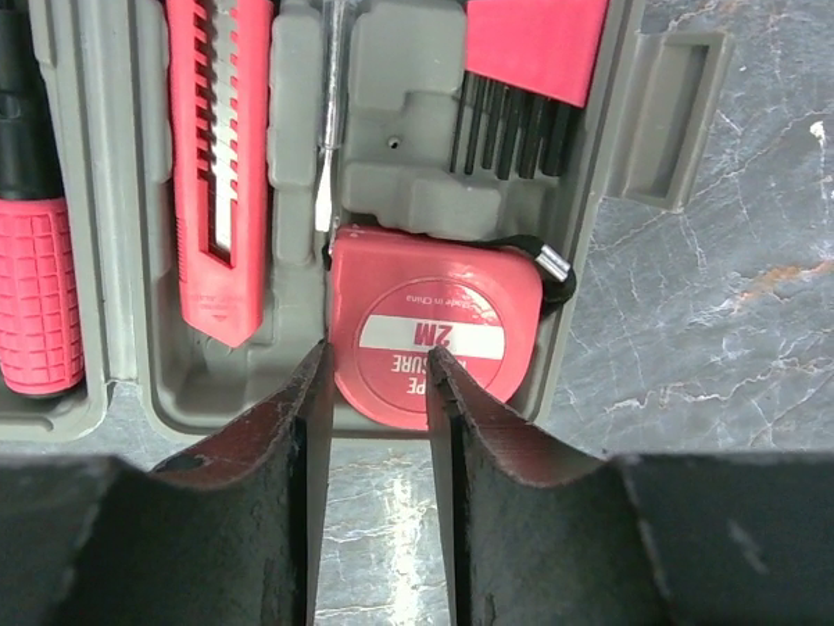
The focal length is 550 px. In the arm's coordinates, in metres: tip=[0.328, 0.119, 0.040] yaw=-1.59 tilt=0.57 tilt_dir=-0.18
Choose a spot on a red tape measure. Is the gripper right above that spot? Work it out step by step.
Red tape measure: at (432, 336)
Where the gripper would land: (378, 355)
Offset right in the picture ~ 0.015 m
Offset up in the picture ~ 0.005 m
Picture right, in the arm's axes = (cos(yaw), sin(yaw)) = (cos(-1.59), sin(-1.59)) = (-0.019, -1.000)
Picture up, in the arm's axes = (-sin(yaw), cos(yaw)) = (1.000, -0.019)
Move = offset right * picture right + offset up * picture up = 0.015 * (-0.019, -1.000) + 0.005 * (1.000, -0.019) = (0.005, -0.015) m
Goal = tip + move = (0.328, 0.119) + (0.005, -0.015) = (0.333, 0.104) m
Length of the move = sqrt(0.005**2 + (-0.015)**2) = 0.016 m
Lined up (within 0.02 m)? 0.016 < 0.02, so yes
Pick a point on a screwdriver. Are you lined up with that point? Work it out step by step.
Screwdriver: at (29, 294)
Where the gripper would land: (378, 355)
Offset right in the picture ~ -0.087 m
Offset up in the picture ~ 0.022 m
Picture right, in the arm's axes = (cos(yaw), sin(yaw)) = (cos(-1.59), sin(-1.59)) = (-0.019, -1.000)
Picture up, in the arm's axes = (-sin(yaw), cos(yaw)) = (1.000, -0.019)
Move = offset right * picture right + offset up * picture up = -0.087 * (-0.019, -1.000) + 0.022 * (1.000, -0.019) = (0.024, 0.087) m
Goal = tip + move = (0.328, 0.119) + (0.024, 0.087) = (0.352, 0.206) m
Length of the move = sqrt(0.024**2 + 0.087**2) = 0.090 m
Lined up (within 0.02 m)? 0.090 >= 0.02, so no
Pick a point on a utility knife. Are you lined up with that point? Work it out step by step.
Utility knife: at (217, 168)
Where the gripper would land: (378, 355)
Offset right in the picture ~ -0.040 m
Offset up in the picture ~ 0.051 m
Picture right, in the arm's axes = (cos(yaw), sin(yaw)) = (cos(-1.59), sin(-1.59)) = (-0.019, -1.000)
Picture up, in the arm's axes = (-sin(yaw), cos(yaw)) = (1.000, -0.019)
Move = offset right * picture right + offset up * picture up = -0.040 * (-0.019, -1.000) + 0.051 * (1.000, -0.019) = (0.052, 0.039) m
Goal = tip + move = (0.328, 0.119) + (0.052, 0.039) = (0.380, 0.158) m
Length of the move = sqrt(0.052**2 + 0.039**2) = 0.065 m
Lined up (within 0.02 m)? 0.065 >= 0.02, so no
